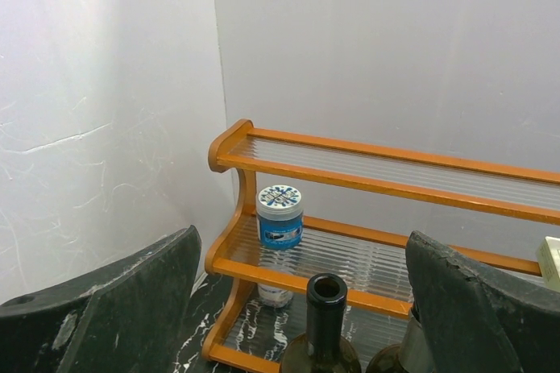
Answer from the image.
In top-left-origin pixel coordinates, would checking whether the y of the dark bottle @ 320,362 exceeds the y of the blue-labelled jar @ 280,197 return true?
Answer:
yes
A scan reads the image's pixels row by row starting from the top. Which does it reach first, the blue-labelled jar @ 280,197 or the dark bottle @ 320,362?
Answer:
the blue-labelled jar
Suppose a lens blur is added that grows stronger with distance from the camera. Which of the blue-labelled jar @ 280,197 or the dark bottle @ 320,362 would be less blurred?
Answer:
the dark bottle
